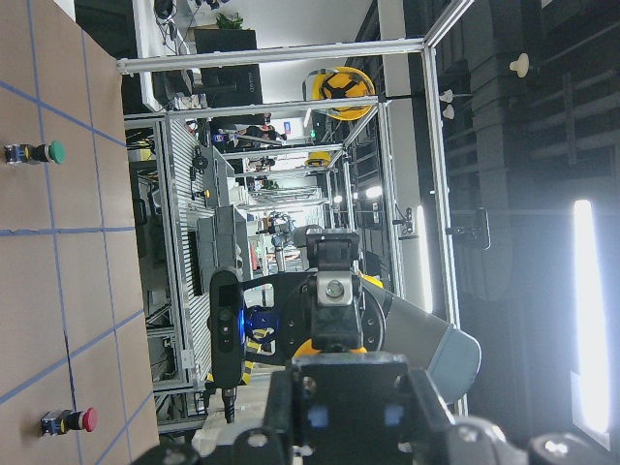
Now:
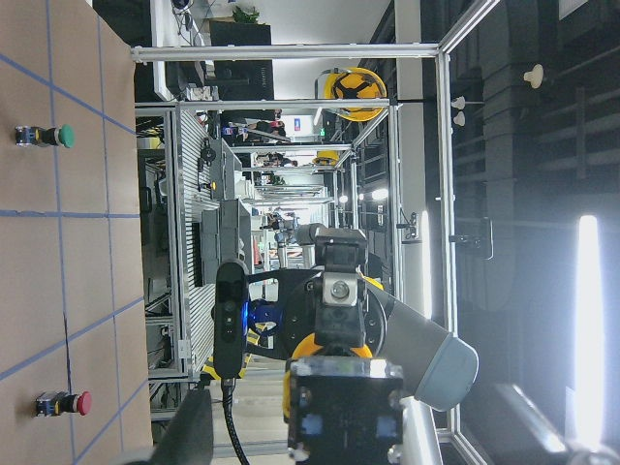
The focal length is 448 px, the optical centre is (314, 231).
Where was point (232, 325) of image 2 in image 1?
moved
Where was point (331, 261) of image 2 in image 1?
moved
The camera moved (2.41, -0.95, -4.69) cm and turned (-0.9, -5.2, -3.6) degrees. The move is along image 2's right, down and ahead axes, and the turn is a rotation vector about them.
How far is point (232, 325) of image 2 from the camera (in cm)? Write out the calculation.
Match in image 1: it moved, so can't triangulate
Estimated depth ≈ 33.7 cm
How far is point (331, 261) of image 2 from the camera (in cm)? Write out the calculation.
Match in image 1: it moved, so can't triangulate
Estimated depth ≈ 29.8 cm
